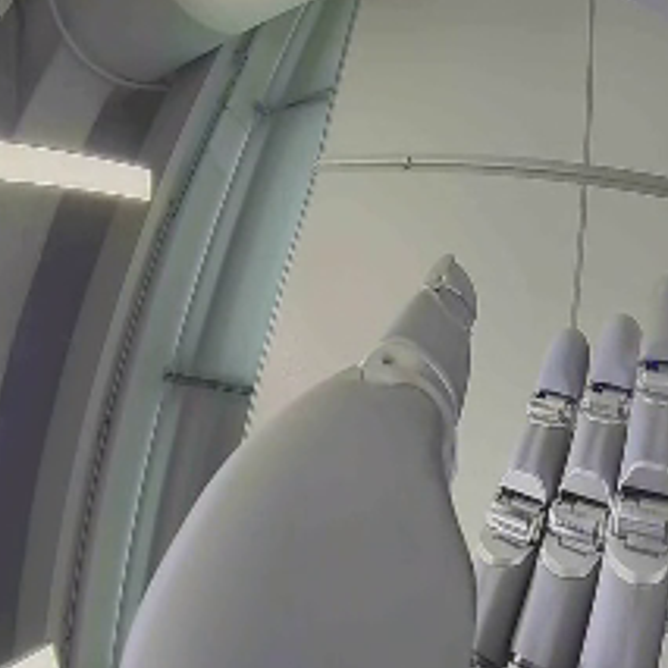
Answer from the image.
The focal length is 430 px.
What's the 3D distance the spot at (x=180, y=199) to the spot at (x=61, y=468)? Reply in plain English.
1.09 metres or so.
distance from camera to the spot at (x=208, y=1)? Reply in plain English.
1.65 metres.
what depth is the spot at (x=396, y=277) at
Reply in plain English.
I'd estimate 1.15 metres.
